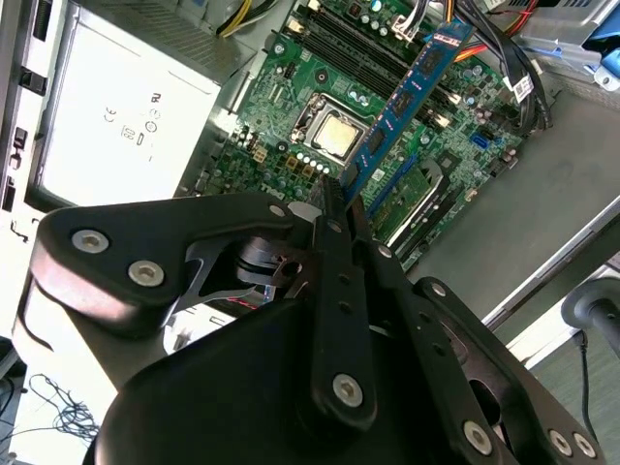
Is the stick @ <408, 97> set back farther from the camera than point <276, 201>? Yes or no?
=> yes
